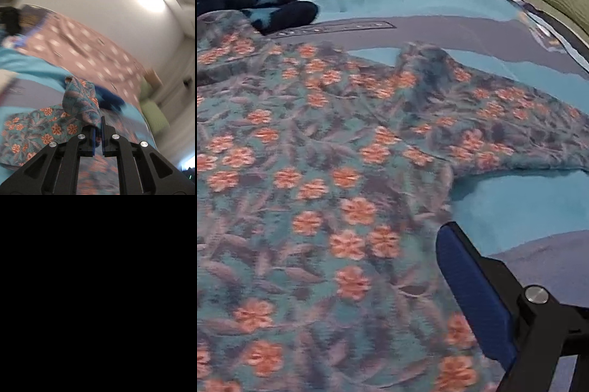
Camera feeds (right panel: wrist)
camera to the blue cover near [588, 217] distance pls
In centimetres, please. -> approximately 22.8 centimetres
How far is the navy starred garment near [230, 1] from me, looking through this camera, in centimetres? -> approximately 31.4 centimetres
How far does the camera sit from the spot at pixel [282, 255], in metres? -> approximately 0.174 metres
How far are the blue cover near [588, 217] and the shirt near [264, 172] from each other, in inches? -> approximately 9.6 inches
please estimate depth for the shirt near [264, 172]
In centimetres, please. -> approximately 21.1 centimetres
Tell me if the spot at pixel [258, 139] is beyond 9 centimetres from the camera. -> yes
